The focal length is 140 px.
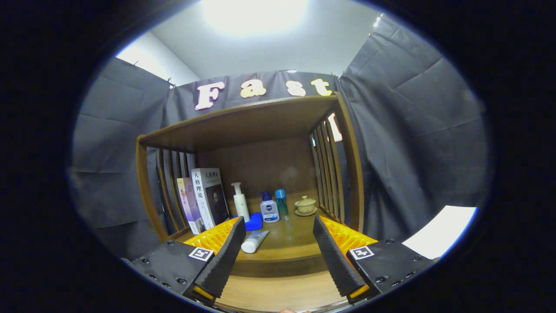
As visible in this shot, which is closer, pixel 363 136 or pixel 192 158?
pixel 192 158

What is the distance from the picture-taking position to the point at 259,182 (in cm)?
55.6

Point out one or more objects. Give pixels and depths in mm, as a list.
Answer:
- white pump bottle (240, 202): 460 mm
- white tube (254, 241): 302 mm
- wooden cabinet (256, 126): 388 mm
- slim teal bottle (282, 203): 463 mm
- saucer (306, 213): 466 mm

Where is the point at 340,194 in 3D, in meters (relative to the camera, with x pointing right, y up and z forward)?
(0.156, -0.096, 0.345)

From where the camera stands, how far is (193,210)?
371 mm

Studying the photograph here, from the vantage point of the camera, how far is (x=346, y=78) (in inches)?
51.34

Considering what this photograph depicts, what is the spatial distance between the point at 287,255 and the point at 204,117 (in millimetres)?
398

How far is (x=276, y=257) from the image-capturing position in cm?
25.1

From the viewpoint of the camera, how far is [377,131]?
0.902 metres

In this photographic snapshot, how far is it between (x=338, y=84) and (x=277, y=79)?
0.777 metres

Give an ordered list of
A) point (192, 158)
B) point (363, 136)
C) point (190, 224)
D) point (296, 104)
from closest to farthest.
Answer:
point (296, 104) → point (190, 224) → point (192, 158) → point (363, 136)

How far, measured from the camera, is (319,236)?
0.399 feet

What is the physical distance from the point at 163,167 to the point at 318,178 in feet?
1.849

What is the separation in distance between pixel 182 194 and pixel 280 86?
4.982 feet

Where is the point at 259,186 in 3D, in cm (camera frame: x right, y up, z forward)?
(-8.5, -10.9, 55.4)

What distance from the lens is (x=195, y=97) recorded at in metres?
1.157

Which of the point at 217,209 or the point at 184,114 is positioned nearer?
the point at 217,209

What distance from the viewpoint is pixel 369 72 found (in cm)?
89.1
